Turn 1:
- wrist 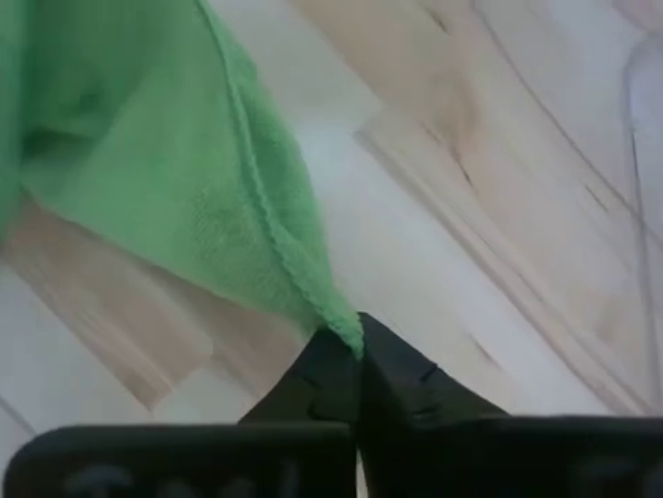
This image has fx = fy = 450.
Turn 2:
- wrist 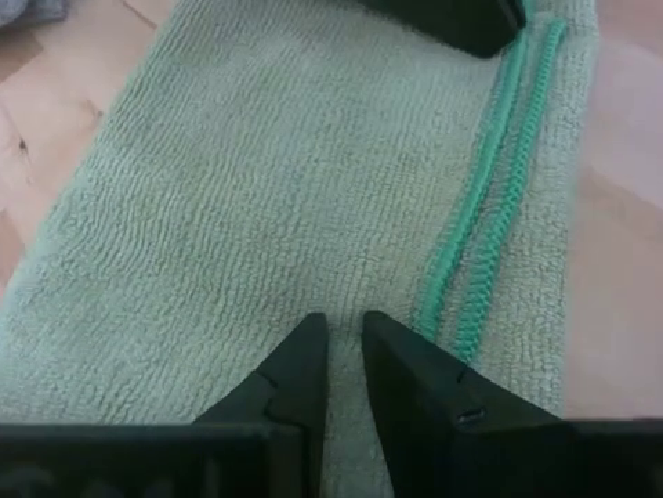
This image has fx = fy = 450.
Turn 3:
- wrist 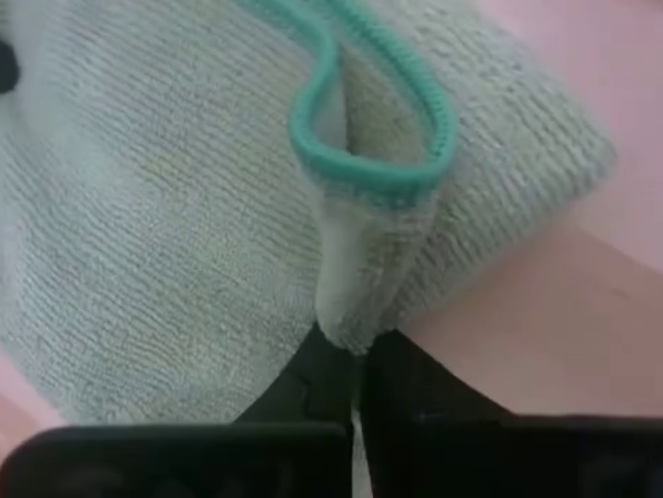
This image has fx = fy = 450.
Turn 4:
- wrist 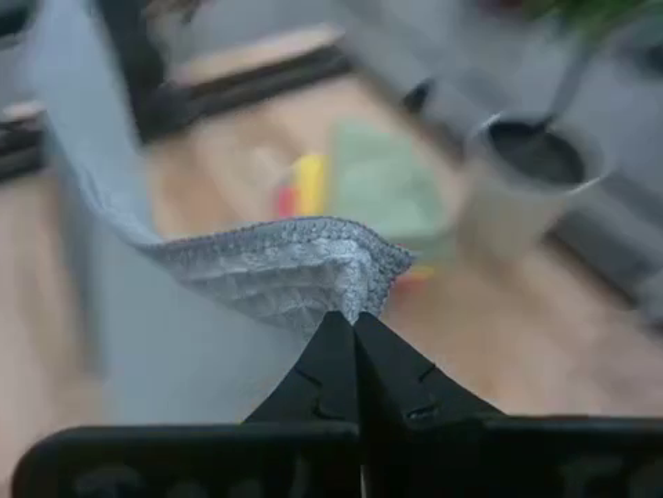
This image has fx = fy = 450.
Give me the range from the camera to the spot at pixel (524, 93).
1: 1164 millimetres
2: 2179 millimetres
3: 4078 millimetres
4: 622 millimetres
2
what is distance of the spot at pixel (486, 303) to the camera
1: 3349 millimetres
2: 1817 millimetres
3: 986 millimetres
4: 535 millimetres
4
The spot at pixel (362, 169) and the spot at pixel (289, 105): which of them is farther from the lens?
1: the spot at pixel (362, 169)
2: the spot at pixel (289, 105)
2
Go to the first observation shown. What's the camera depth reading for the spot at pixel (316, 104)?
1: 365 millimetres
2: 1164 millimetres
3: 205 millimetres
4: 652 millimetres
3
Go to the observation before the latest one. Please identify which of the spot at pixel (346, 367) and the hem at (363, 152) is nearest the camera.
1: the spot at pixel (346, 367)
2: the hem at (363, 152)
1
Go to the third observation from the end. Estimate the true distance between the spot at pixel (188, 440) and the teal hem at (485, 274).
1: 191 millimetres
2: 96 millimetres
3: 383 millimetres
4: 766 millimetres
2
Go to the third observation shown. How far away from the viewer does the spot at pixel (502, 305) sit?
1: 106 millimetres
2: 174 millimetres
1
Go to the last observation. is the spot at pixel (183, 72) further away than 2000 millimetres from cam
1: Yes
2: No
2
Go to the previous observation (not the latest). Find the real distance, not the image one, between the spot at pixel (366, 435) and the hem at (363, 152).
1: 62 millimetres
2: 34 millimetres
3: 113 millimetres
1
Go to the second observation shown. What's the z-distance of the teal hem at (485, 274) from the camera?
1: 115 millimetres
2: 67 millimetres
1
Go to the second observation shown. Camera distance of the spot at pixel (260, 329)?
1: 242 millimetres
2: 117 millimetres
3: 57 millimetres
2
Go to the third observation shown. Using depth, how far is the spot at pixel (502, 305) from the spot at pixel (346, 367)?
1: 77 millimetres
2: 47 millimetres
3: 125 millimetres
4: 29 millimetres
2
